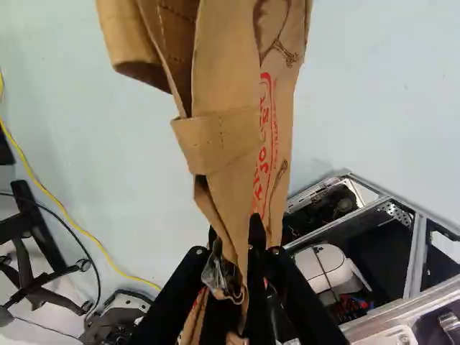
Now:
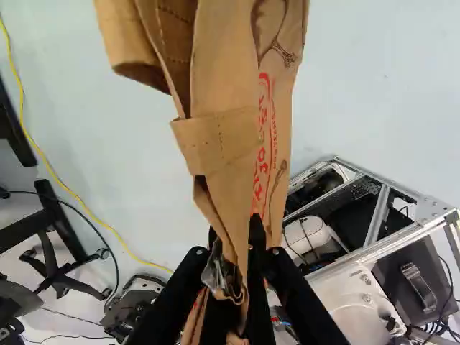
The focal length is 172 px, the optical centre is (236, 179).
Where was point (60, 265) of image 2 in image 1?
[35, 275]
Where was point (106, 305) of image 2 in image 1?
[85, 321]
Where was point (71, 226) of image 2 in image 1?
[49, 233]
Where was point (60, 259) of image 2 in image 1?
[35, 269]
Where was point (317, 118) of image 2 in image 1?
[329, 129]
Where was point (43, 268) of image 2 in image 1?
[16, 278]
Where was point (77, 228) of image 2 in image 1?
[56, 235]
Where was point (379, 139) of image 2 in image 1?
[395, 155]
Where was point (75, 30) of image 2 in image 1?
[65, 17]
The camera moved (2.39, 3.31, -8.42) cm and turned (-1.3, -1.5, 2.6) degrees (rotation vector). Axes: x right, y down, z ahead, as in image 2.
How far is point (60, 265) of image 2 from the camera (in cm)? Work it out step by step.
In image 1: (35, 275)
Lens distortion: too large to triangulate
Estimated depth ≈ 114.6 cm
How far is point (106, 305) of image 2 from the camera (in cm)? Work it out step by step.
In image 1: (85, 321)
Lens distortion: too large to triangulate
Estimated depth ≈ 124.1 cm
